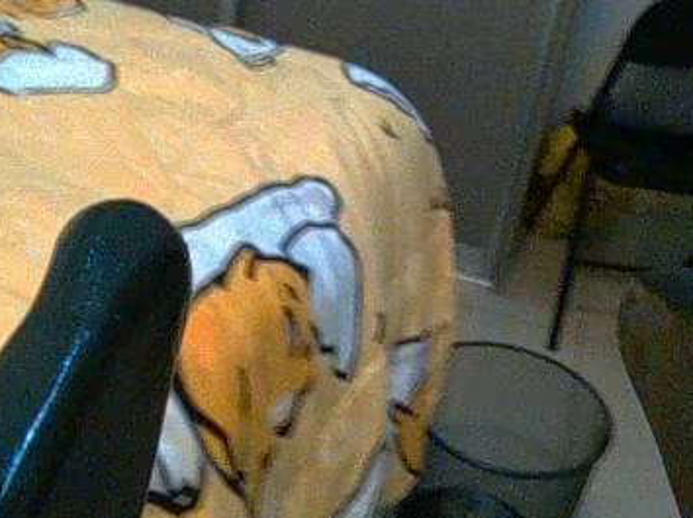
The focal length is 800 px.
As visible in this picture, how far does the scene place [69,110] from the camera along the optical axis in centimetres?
55.3

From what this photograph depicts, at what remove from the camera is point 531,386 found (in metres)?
0.98

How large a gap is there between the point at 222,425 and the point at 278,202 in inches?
6.89

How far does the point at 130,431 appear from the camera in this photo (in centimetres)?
8.4

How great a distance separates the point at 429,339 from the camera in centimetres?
68.7

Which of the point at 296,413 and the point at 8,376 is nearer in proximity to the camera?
the point at 8,376

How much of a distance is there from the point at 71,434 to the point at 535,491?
89.0 cm

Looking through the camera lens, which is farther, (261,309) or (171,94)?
(171,94)

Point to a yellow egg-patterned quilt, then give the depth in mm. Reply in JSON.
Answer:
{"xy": [8, 200], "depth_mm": 440}

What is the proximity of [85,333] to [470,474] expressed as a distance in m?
0.86

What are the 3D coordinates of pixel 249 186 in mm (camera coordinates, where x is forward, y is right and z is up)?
(519, -63, 47)

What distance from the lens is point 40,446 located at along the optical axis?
0.06m

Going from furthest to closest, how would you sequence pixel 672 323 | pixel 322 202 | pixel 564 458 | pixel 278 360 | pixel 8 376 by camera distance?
1. pixel 564 458
2. pixel 322 202
3. pixel 278 360
4. pixel 672 323
5. pixel 8 376

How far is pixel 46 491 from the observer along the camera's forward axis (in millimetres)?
63

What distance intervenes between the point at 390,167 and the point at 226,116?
0.13 meters

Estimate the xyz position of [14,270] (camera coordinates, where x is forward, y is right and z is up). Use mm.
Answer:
(390, -162, -6)

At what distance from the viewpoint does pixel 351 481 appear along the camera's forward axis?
0.53 m

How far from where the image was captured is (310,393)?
0.47 metres
